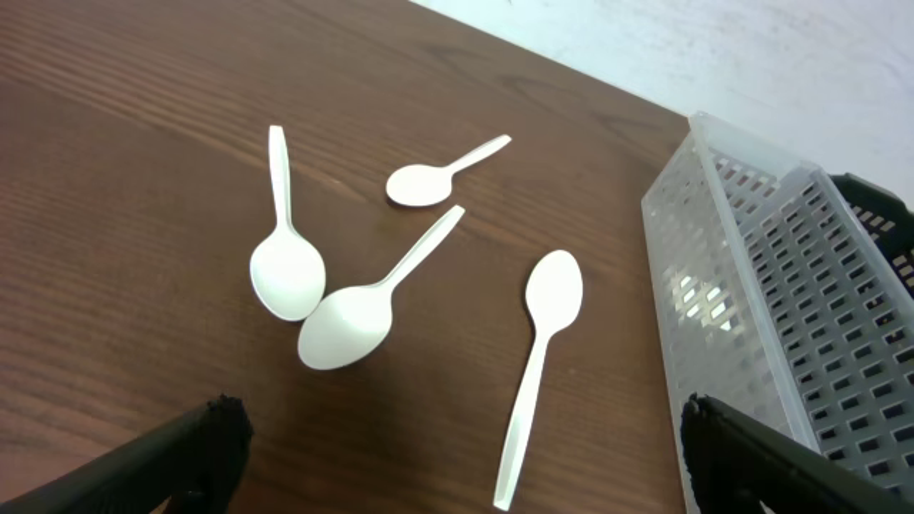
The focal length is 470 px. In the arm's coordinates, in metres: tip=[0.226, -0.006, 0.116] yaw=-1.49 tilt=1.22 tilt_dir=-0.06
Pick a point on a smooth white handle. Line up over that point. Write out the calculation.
Smooth white handle: pixel (433, 236)
Spot straight below the gripper: below the picture
Offset right in the picture: about 0.027 m
Offset up in the picture: about 0.178 m
Picture right, in the arm's axes = (cos(yaw), sin(yaw)) = (cos(-1.49), sin(-1.49)) = (0.081, -0.997)
Picture up, in the arm's axes = (-sin(yaw), cos(yaw)) = (0.997, 0.081)
Move = offset right * picture right + offset up * picture up = 0.027 * (0.081, -0.997) + 0.178 * (0.997, 0.081) = (0.180, -0.013) m
New position = tip + move = (0.226, -0.006) + (0.180, -0.013) = (0.406, -0.019) m
Distance to move = sqrt(0.180^2 + (-0.013)^2) = 0.180 m
Lined up before the move (within 0.02 m)? 0.180 >= 0.02, so no
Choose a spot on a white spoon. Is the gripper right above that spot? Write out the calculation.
White spoon: pixel (287, 263)
Spot straight below the gripper: below the picture
Offset right in the picture: about -0.054 m
Offset up in the picture: about 0.124 m
Picture right, in the arm's axes = (cos(yaw), sin(yaw)) = (cos(-1.49), sin(-1.49)) = (0.081, -0.997)
Picture up, in the arm's axes = (-sin(yaw), cos(yaw)) = (0.997, 0.081)
Move = offset right * picture right + offset up * picture up = -0.054 * (0.081, -0.997) + 0.124 * (0.997, 0.081) = (0.119, 0.064) m
New position = tip + move = (0.226, -0.006) + (0.119, 0.064) = (0.345, 0.058) m
Distance to move = sqrt(0.119^2 + 0.064^2) = 0.135 m
Lined up (within 0.02 m)? 0.135 >= 0.02, so no
